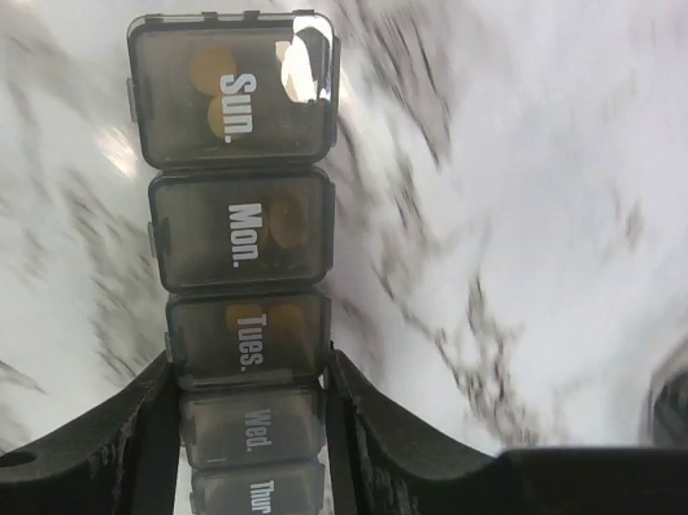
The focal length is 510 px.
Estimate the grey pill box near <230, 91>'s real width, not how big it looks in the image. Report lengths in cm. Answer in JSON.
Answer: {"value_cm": 2.9}
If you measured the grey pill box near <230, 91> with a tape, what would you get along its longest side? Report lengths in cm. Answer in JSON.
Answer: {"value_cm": 4.3}
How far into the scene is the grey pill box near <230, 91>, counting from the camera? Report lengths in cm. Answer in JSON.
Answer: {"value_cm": 10.2}
